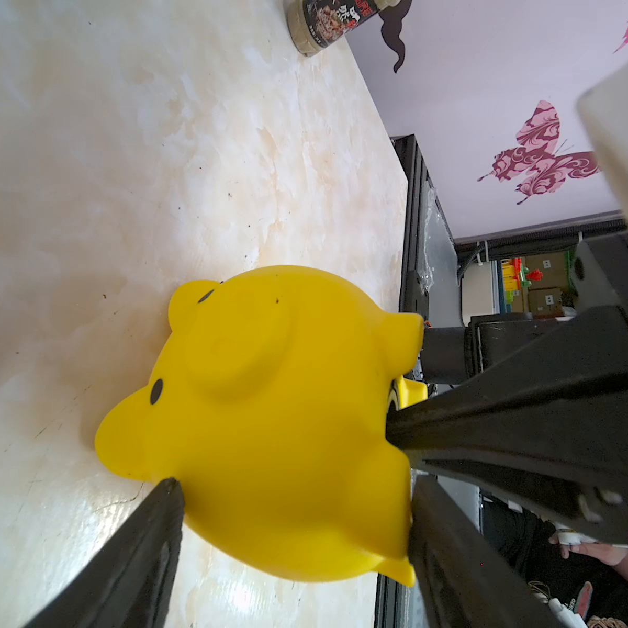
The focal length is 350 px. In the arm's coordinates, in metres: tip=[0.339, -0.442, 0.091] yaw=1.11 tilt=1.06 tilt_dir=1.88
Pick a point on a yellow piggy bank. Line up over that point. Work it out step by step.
Yellow piggy bank: at (254, 417)
Going straight down, the gripper lands at: (287, 499)
Gap right in the image ≈ -0.004 m
Gap up in the image ≈ 0.021 m
Image right, in the arm's axes = (cos(yaw), sin(yaw)) = (cos(1.11), sin(1.11)) = (0.445, 0.896)
Image up, in the arm's axes = (-sin(yaw), cos(yaw)) = (-0.896, 0.445)
Move = gap right × image right + gap up × image up = -0.004 × (0.445, 0.896) + 0.021 × (-0.896, 0.445) = (-0.021, 0.006) m
Goal = tip + move = (0.339, -0.442) + (-0.021, 0.006) = (0.318, -0.436) m
Length of the move = √((-0.021)² + 0.006²) = 0.022 m
Lined up to begin with (within 0.02 m)? 0.022 ≥ 0.02, so no
